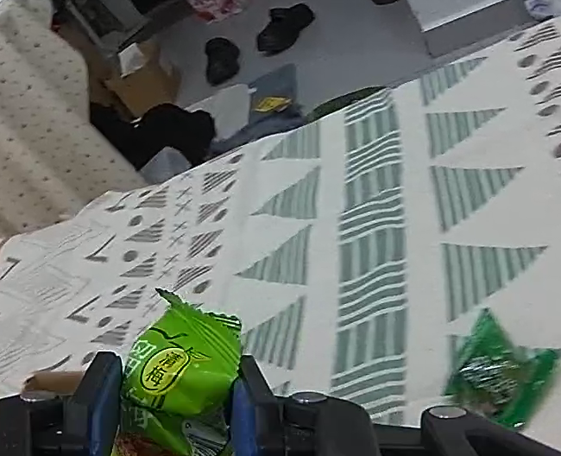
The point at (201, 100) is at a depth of 210 cm.
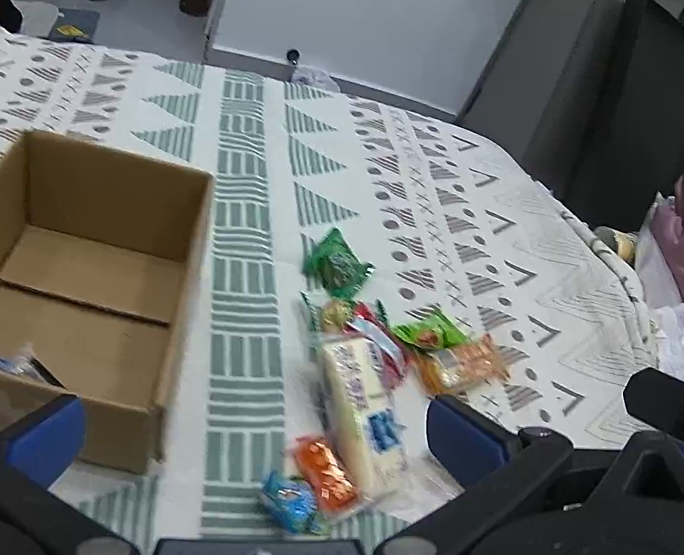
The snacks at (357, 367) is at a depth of 36 cm.
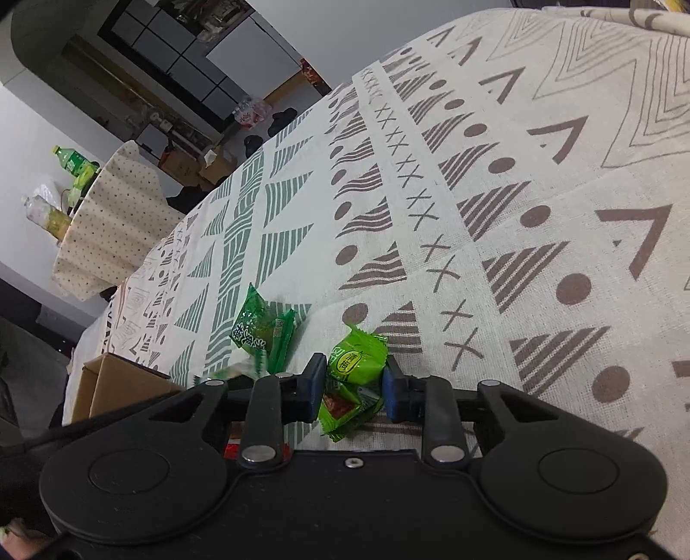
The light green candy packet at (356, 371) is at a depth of 13 cm.
